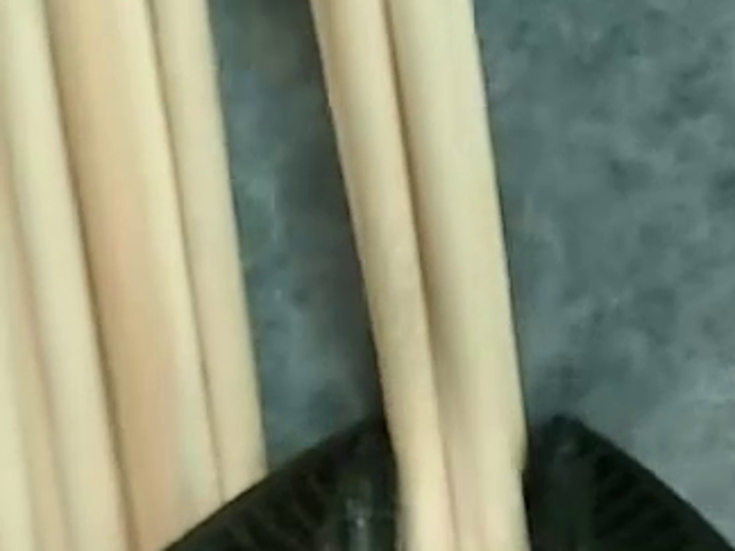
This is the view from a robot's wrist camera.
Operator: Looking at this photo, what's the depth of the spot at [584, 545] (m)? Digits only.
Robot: 0.099
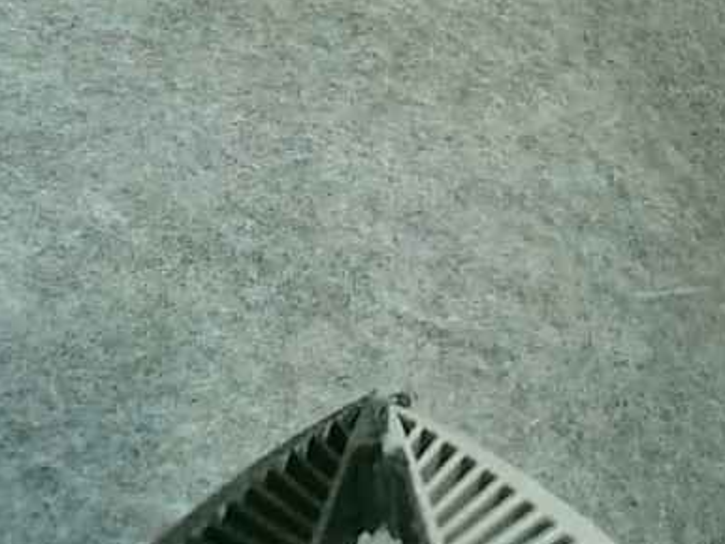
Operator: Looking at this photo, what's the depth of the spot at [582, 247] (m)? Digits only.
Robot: 0.248
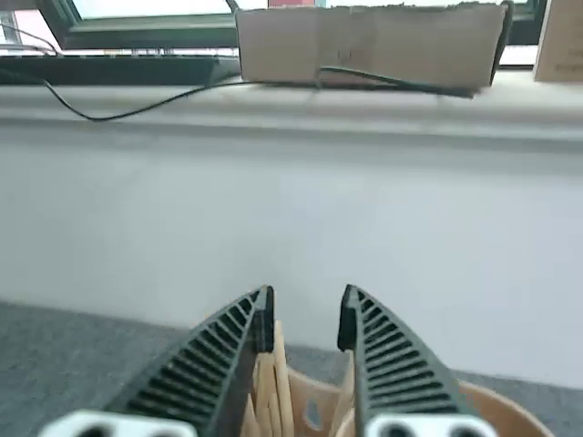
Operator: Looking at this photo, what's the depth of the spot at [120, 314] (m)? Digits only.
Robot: 0.486
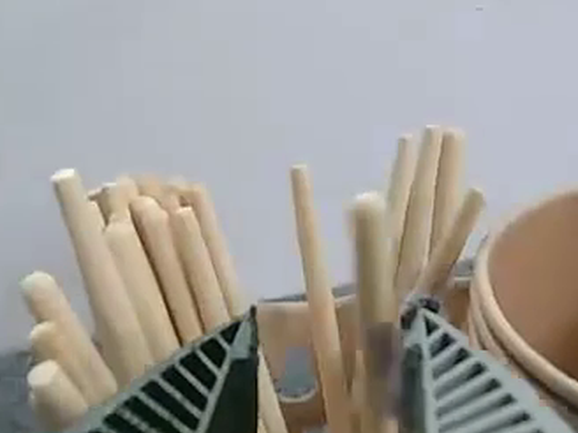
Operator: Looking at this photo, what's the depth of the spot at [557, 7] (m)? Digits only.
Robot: 0.412
